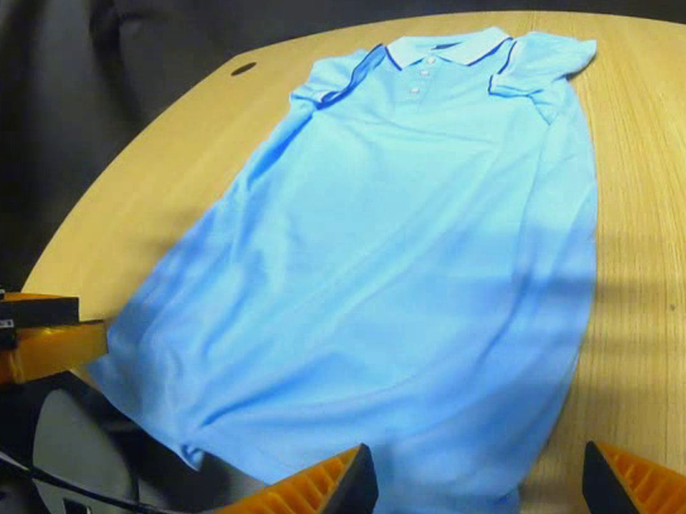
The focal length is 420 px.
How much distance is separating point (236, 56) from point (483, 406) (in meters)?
0.942

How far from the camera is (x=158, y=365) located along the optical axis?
24.9 centimetres

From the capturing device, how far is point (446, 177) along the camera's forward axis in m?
0.271

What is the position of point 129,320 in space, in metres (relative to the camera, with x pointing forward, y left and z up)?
(0.293, 0.178, -0.051)

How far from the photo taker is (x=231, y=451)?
0.625 feet

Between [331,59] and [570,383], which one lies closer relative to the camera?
[570,383]

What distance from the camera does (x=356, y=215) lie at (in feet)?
0.900

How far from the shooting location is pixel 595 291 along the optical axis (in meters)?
0.181

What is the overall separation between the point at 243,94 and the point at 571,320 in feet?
1.901

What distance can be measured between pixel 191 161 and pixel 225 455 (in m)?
0.384

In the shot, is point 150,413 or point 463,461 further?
point 150,413

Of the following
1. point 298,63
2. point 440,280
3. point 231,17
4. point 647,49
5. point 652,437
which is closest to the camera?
point 652,437

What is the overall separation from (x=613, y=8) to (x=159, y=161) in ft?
2.424

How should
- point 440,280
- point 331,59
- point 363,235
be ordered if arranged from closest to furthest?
1. point 440,280
2. point 363,235
3. point 331,59

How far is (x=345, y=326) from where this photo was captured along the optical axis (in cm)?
21.6

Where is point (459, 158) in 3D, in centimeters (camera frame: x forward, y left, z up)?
(28.1, -8.2, 8.3)

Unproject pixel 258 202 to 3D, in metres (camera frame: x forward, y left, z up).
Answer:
(0.317, 0.069, 0.048)

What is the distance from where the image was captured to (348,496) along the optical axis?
106mm

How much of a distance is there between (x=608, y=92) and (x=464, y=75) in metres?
0.153

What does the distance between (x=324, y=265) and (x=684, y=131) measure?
311mm

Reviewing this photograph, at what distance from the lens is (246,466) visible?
7.16 inches

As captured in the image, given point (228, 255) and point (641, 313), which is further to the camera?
point (228, 255)

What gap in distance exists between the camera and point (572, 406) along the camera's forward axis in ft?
0.490
